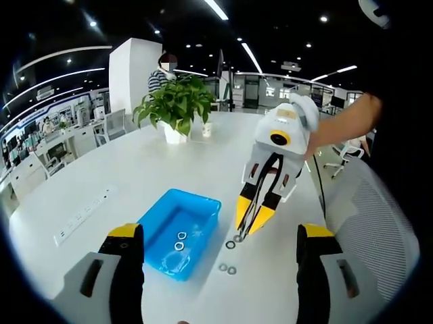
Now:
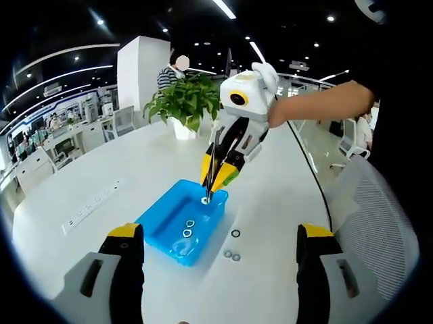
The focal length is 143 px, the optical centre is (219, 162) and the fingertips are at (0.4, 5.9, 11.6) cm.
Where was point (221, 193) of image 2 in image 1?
[214, 202]
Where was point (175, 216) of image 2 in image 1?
[166, 228]
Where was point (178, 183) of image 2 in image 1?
[168, 192]
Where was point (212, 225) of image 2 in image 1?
[206, 236]
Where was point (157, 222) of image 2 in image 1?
[147, 234]
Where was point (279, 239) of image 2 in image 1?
[276, 249]
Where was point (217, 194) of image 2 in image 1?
[210, 204]
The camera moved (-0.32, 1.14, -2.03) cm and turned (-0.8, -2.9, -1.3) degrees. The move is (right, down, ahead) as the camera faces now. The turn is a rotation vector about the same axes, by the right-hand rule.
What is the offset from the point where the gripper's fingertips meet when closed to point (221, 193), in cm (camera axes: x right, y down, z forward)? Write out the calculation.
Match in image 1: (214, 202)
Lens distortion: small
Without the rotation = (214, 202) rotated by (0.8, 2.9, 1.3) degrees = (220, 200)
Disparity in y = 200 - 193 = 7 px, too small to triangulate
Estimated depth: about 28.8 cm
Right of the camera = (x - centre x) * depth / focal length = (221 - 219) * 28.8 / 143 = 0.4 cm
Down from the camera = (y - centre y) * depth / focal length = (193 - 162) * 28.8 / 143 = 6.2 cm
From the fingertips = (right, down, depth) - fingertips = (0.4, 6.2, 28.8) - (0.4, 5.9, 11.6) = (0.0, 0.3, 17.2) cm
If I closed now, would that point be between the fingertips? no
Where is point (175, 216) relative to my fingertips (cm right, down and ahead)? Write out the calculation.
Match in image 1: (166, 228)
Lens distortion: too large to triangulate
Estimated depth: about 28.8 cm
Right of the camera: about -9.5 cm
Down from the camera: about 11.8 cm
From the fingertips = (right, down, depth) - fingertips = (-9.5, 11.8, 28.8) - (0.4, 5.9, 11.6) = (-9.9, 5.9, 17.2) cm
If I closed now, would that point be between the fingertips? no
